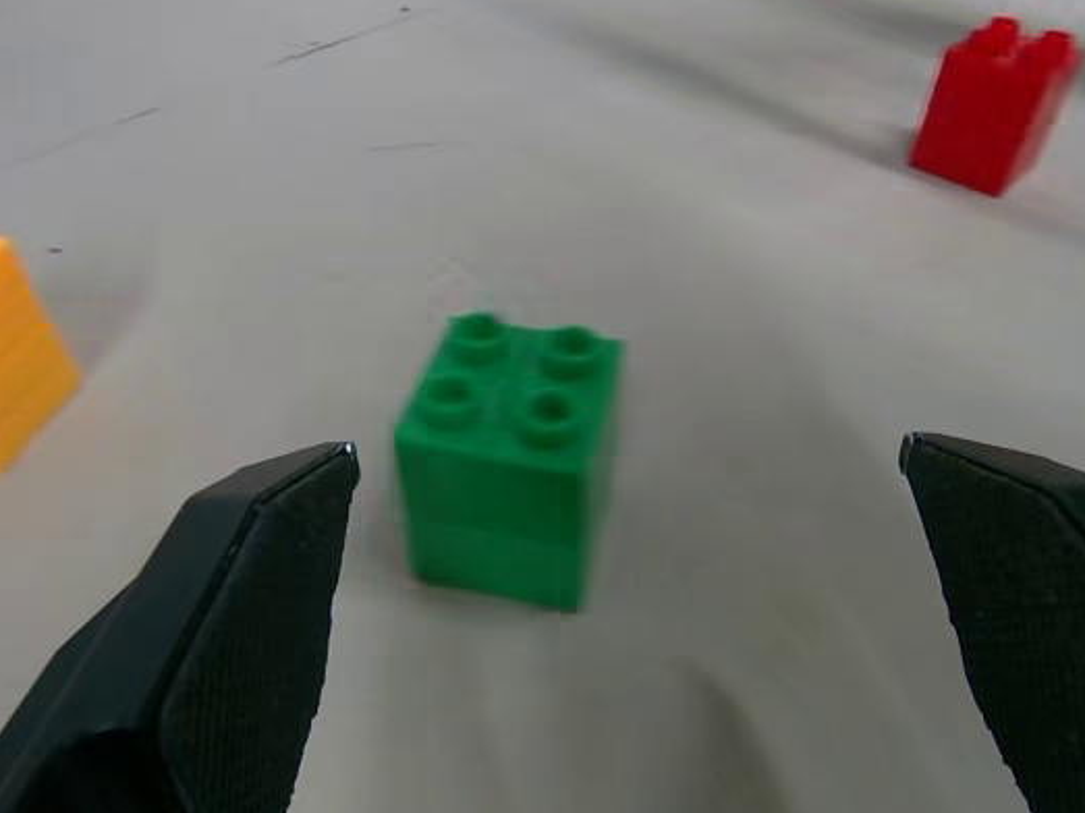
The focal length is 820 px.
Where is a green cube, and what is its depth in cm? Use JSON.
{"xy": [507, 428], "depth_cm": 12.3}
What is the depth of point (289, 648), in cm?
7.7
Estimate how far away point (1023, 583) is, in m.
0.08
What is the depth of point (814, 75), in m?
0.30
